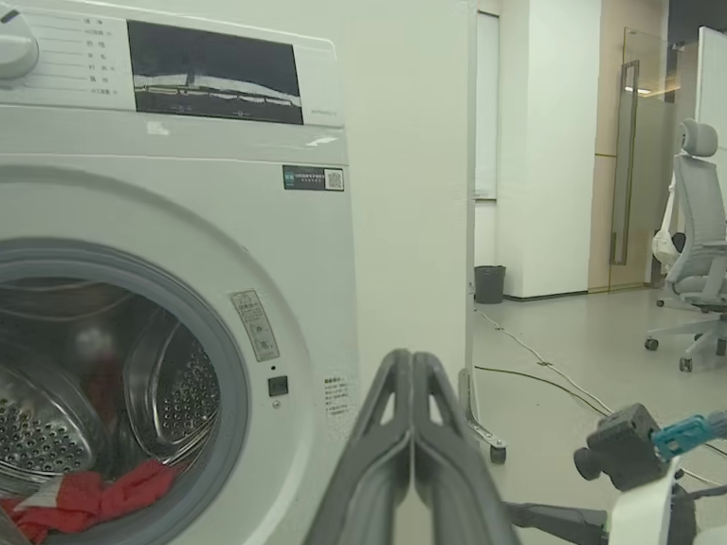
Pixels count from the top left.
How far is the spot at pixel column 293, row 192 from where the picture was taken? [centimeters]
47.2
How far into the scene is the spot at pixel column 445, row 219, counting from the camera? [centimeters]
116.4
Given the spot at pixel column 134, row 71 and the spot at pixel column 551, row 382, return the one closer to the camera.
spot at pixel column 134, row 71
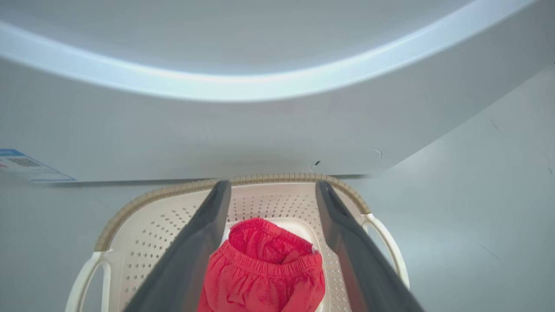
How far is the spot at pixel column 145, row 59 from where the picture was taken? [centimeters]
14.4
How far into the scene is the spot at pixel column 90, row 105, counting from the camera? [centimeters]
15.5
Given the spot at pixel column 154, row 14 and the spot at pixel column 513, row 196, return the one closer to the camera.
spot at pixel column 154, row 14
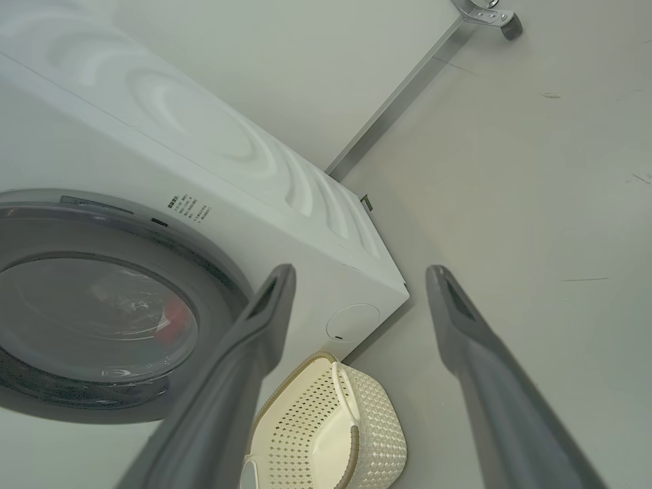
How far is the spot at pixel column 333, row 396 from where the picture was taken? [centimeters]
64.0
How far into the scene is the spot at pixel column 250, row 228, counting from the camera? [centimeters]
46.0
Given the spot at pixel column 508, row 333 and the spot at pixel column 559, row 120, return the one closer to the camera.
spot at pixel column 508, row 333
